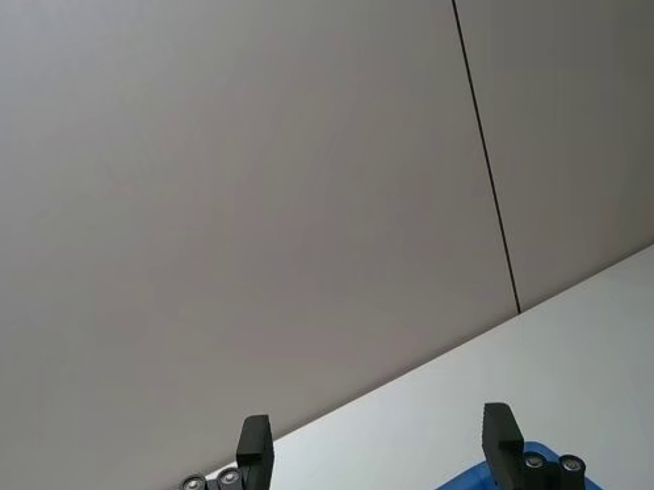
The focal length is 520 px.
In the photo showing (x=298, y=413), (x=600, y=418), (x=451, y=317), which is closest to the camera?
(x=600, y=418)

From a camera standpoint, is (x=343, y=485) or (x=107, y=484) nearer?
(x=343, y=485)

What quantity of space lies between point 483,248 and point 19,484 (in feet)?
1.802

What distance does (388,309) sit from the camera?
601 millimetres

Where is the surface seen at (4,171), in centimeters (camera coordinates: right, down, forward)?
(-27.4, -6.2, 44.9)

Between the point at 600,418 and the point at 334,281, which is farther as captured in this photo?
the point at 334,281

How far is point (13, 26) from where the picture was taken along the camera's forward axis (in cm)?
43.7

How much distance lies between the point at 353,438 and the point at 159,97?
1.257 feet

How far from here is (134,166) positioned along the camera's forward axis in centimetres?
48.4

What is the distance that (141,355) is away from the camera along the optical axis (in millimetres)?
510

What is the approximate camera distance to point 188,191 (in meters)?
0.504

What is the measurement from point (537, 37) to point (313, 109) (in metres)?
0.299

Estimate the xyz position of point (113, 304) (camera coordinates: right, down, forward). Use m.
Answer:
(-0.201, 0.056, 0.495)

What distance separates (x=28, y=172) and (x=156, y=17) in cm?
17.7

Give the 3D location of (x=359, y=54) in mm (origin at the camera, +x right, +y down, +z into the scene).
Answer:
(34, -199, 542)

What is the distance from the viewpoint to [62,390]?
490mm

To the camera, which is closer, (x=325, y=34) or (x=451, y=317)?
(x=325, y=34)

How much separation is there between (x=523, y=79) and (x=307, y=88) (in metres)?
0.272

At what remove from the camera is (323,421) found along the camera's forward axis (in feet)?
1.880

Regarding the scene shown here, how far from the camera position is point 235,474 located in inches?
6.31

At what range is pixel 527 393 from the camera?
1.699 feet

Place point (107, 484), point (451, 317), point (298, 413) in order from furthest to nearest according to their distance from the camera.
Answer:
point (451, 317) → point (298, 413) → point (107, 484)

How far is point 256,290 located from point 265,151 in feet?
0.469
